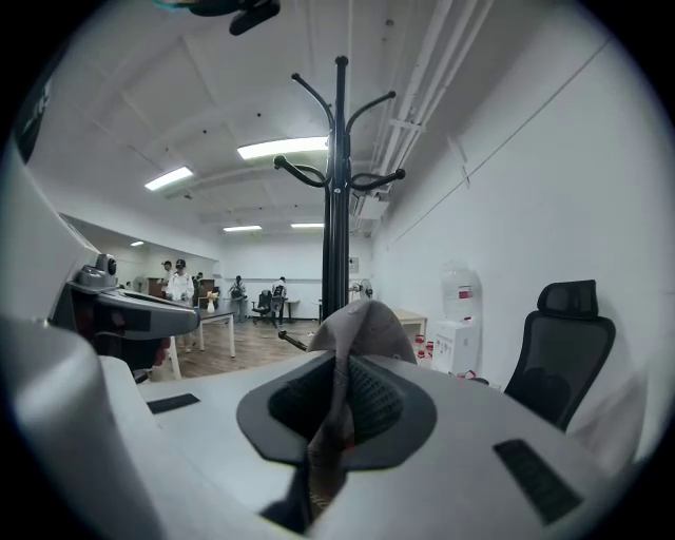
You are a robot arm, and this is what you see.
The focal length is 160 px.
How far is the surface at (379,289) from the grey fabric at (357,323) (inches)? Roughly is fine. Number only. 189
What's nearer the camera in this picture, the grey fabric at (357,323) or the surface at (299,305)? grey fabric at (357,323)
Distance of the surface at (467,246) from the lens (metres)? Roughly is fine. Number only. 1.32
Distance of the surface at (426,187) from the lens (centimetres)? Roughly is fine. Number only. 199
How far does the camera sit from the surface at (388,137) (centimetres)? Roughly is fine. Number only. 186
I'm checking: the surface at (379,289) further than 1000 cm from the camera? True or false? False.
